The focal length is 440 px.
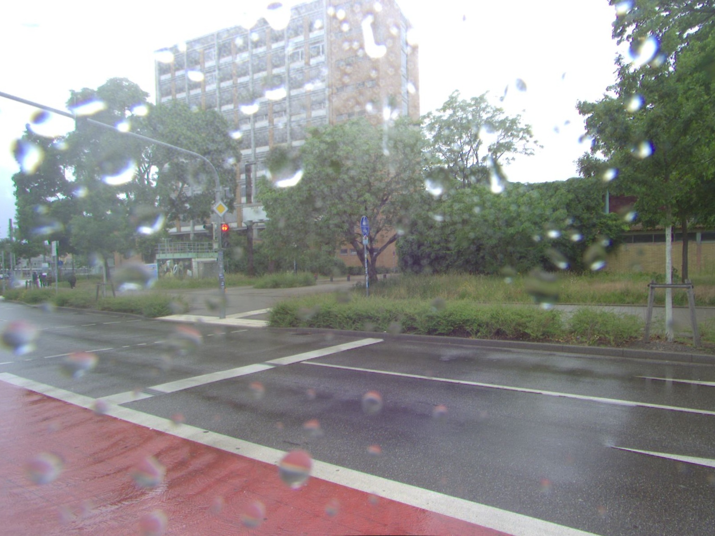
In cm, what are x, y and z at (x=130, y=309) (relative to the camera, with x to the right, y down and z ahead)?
(-930, 167, 1868)

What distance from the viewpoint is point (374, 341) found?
32.9ft

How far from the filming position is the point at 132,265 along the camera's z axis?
64.7m

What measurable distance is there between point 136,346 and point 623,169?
10.5 m

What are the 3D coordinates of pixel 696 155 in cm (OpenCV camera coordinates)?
(584, -187, 723)

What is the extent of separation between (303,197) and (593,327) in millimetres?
14580

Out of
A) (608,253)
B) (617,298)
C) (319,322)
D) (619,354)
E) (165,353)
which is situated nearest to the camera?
(619,354)

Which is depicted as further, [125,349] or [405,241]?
[405,241]

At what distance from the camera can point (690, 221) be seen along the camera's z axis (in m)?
14.6

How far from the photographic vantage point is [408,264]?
1193 inches

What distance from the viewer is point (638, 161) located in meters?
7.91

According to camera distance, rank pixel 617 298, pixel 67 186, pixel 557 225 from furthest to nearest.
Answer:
pixel 67 186 > pixel 557 225 > pixel 617 298

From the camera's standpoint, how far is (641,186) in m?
7.59

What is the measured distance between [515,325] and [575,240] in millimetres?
18335

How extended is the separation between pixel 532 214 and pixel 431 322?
12.0 m

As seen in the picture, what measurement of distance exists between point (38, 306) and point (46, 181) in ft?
99.8

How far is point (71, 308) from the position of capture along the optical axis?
71.0 ft

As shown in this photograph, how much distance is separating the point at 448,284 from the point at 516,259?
634 centimetres

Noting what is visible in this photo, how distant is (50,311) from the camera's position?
66.2ft

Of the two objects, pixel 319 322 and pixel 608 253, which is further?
pixel 608 253

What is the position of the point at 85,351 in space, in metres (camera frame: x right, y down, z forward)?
(-5.55, 1.65, 9.33)

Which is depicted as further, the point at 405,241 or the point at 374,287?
the point at 405,241

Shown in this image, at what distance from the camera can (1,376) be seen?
7.12 metres
